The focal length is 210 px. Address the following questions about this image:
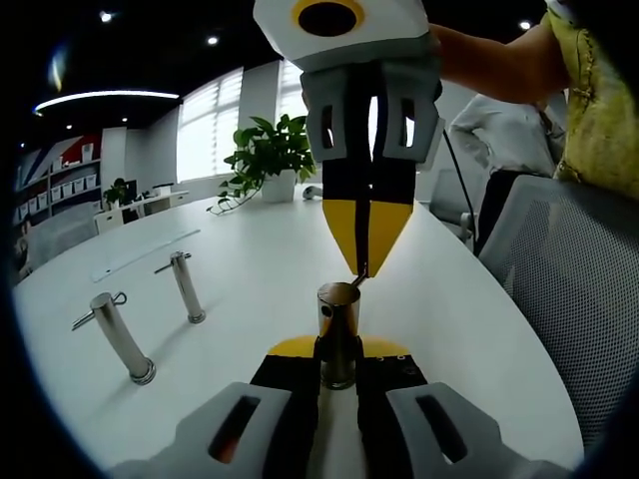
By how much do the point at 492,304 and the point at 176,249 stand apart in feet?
1.57

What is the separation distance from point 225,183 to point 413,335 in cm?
79.9

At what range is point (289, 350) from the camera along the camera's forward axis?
0.09 metres

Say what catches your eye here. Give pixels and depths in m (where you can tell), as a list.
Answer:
- grey mesh chair (569, 270)
- thin cotter pin (359, 278): 0.119 m
- upright metal pin (338, 330): 0.089 m

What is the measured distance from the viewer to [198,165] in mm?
2855

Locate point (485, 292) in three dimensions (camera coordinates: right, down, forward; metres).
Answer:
(0.170, 0.056, 0.189)

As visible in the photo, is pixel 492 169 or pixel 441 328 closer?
pixel 441 328

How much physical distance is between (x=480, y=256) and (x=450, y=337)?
21.2 centimetres

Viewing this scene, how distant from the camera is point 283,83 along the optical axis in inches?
83.24

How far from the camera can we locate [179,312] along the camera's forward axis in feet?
0.51

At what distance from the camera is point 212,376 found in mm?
100

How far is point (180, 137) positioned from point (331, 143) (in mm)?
4442

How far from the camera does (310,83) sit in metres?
0.10

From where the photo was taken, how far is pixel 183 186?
9.879ft

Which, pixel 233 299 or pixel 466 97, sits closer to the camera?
pixel 233 299

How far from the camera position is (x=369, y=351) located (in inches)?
3.38

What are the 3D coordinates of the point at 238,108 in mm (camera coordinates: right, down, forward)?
(-1433, -1990, 2402)

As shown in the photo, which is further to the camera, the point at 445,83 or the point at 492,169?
the point at 445,83
